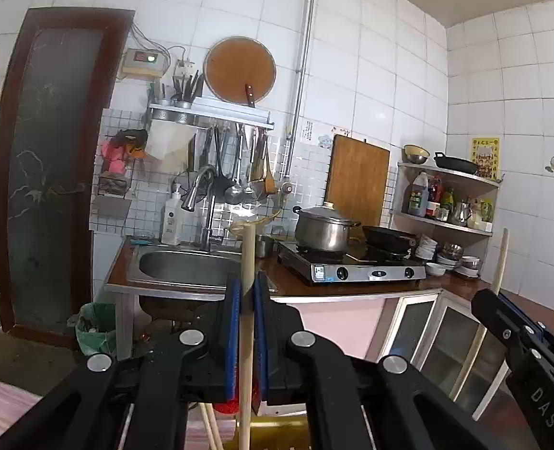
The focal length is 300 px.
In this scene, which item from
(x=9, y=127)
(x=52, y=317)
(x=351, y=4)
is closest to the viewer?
(x=9, y=127)

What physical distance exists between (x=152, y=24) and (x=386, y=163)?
156.6cm

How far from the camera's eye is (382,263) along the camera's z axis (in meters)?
1.323

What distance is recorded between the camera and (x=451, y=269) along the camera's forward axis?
1.738 m

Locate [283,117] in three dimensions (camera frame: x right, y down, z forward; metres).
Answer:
(0.041, -0.559, 1.474)

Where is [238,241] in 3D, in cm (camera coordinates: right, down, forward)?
(-18.9, 8.3, 144.8)

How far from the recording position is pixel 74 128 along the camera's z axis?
1.116 meters

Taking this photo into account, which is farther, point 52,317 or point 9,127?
point 52,317

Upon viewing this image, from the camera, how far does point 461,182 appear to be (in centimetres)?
169.9

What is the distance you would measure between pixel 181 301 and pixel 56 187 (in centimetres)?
88.9

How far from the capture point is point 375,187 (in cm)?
175.5

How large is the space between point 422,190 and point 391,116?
1.688 feet

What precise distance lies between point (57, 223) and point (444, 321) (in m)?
2.047

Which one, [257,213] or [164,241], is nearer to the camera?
[164,241]

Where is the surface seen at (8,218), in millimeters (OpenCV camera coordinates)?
(-1372, -9, 1061)

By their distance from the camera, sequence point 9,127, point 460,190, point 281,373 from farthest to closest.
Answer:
point 460,190, point 9,127, point 281,373

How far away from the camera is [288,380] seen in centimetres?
7.0

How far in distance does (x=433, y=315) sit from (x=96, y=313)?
5.573ft

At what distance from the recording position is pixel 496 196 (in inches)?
61.58

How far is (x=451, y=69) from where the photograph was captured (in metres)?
1.883

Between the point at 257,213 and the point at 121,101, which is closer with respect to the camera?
the point at 121,101

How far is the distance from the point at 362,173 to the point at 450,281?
0.853 meters

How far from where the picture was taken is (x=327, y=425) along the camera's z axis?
0.052 meters
